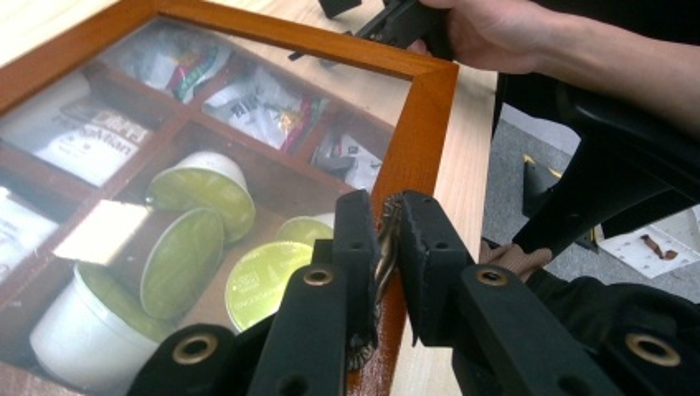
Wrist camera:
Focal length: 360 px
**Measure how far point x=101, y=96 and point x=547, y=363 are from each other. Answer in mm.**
222 millimeters

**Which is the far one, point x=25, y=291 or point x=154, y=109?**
Point x=154, y=109

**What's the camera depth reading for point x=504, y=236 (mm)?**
1303 millimeters

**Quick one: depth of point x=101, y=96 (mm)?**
186 millimeters

